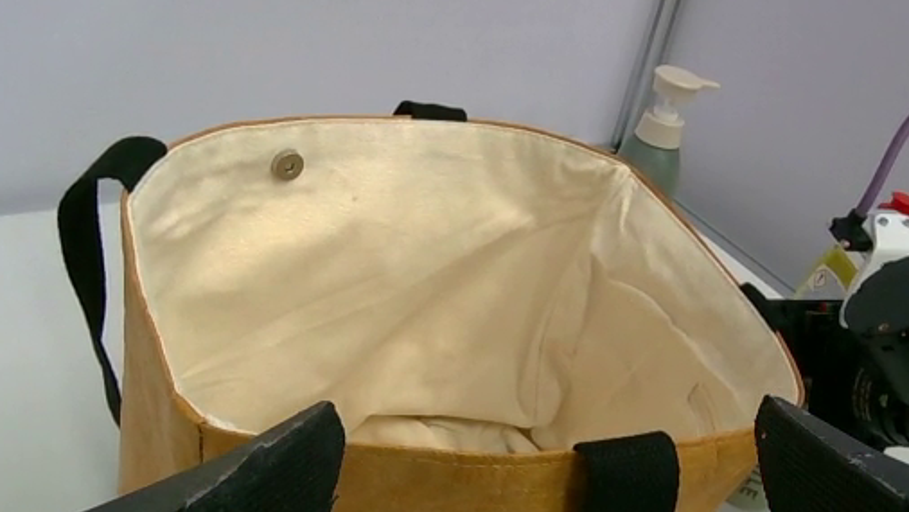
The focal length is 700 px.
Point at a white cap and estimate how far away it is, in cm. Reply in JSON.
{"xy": [676, 85], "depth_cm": 65.8}
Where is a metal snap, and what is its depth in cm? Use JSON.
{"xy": [288, 162], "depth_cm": 31.3}
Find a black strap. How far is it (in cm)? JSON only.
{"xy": [132, 157], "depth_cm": 24.1}
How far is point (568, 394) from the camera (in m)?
0.467
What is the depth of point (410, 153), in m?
0.357
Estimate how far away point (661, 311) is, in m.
0.369
